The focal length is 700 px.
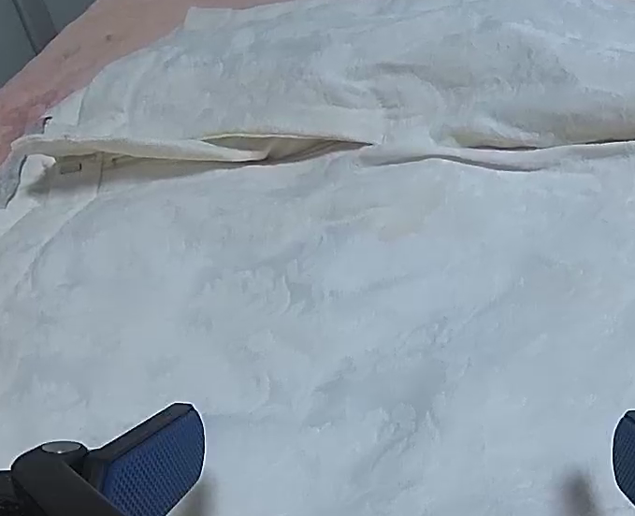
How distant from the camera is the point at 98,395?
0.228 metres

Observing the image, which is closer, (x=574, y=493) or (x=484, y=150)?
(x=574, y=493)

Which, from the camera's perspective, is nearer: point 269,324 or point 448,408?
point 448,408

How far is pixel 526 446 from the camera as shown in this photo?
7.03 inches

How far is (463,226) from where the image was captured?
0.816 feet

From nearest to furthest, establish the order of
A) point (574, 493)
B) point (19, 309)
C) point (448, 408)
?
point (574, 493), point (448, 408), point (19, 309)

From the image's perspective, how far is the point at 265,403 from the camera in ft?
0.695

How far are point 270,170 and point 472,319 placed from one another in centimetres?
12.5

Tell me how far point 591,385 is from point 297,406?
0.087 m

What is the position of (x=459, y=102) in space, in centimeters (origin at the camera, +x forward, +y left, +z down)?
(28.8, -6.0, -6.7)

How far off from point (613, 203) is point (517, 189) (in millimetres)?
38

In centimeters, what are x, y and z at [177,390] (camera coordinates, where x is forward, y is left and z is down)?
(22.3, 4.7, 4.3)

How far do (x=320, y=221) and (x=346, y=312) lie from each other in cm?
5.1

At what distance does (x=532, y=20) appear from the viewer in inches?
12.13

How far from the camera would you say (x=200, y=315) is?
24.8 cm

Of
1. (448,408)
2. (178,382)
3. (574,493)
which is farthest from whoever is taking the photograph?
(178,382)

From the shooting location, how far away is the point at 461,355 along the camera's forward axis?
20.7 centimetres

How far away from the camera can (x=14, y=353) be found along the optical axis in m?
0.252

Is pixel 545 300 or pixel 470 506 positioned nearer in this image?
pixel 470 506

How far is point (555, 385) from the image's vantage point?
190 millimetres

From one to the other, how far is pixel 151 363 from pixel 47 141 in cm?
16.4

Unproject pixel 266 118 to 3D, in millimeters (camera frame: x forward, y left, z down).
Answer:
(312, 24, -63)

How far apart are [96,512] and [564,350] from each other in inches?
6.08
